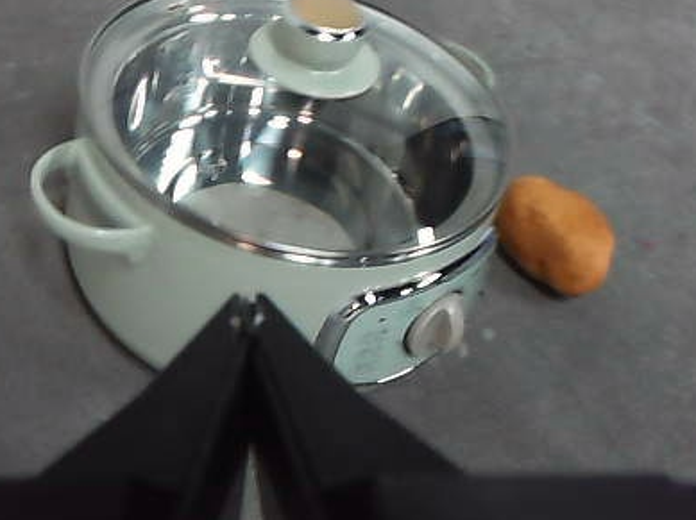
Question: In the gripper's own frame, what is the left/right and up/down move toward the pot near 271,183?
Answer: 1.7 centimeters right and 14.7 centimeters down

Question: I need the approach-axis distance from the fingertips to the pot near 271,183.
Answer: Approximately 42.0 centimeters

